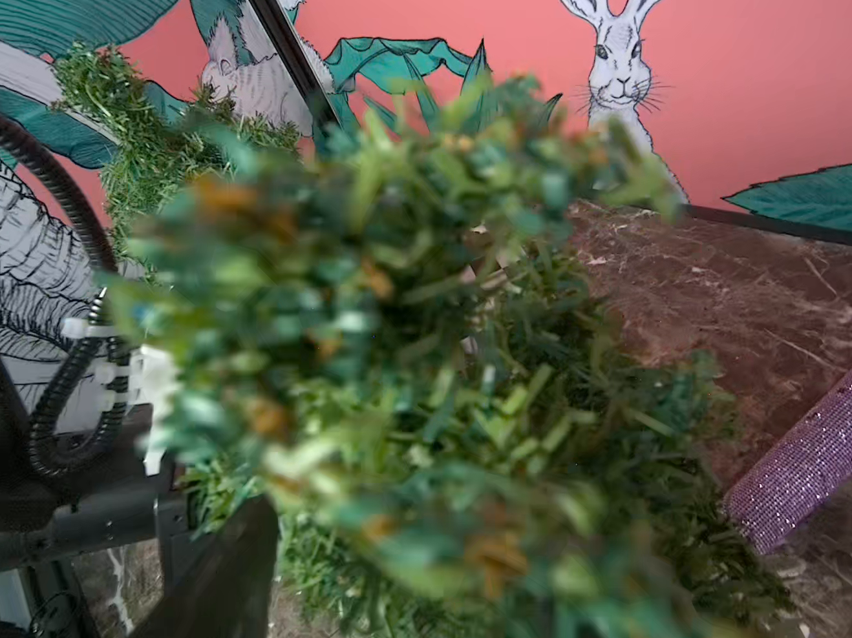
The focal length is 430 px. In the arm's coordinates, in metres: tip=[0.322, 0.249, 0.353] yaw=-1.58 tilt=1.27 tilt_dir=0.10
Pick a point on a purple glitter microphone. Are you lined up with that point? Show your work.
Purple glitter microphone: pixel (822, 442)
Going straight down, the gripper lands: below the picture
Error right in the picture ≈ 0.219 m
Error up in the picture ≈ 0.111 m
Picture right, in the arm's axes = (cos(yaw), sin(yaw)) = (cos(-1.58), sin(-1.58)) = (-0.009, -1.000)
Picture up, in the arm's axes = (-sin(yaw), cos(yaw)) = (1.000, -0.009)
Move = error right * picture right + error up * picture up = 0.219 * (-0.009, -1.000) + 0.111 * (1.000, -0.009) = (0.109, -0.220) m
Goal = tip + move = (0.322, 0.249) + (0.109, -0.220) = (0.431, 0.029) m
Length of the move = sqrt(0.109^2 + (-0.220)^2) = 0.246 m
Lined up (within 0.02 m)? 0.246 >= 0.02, so no
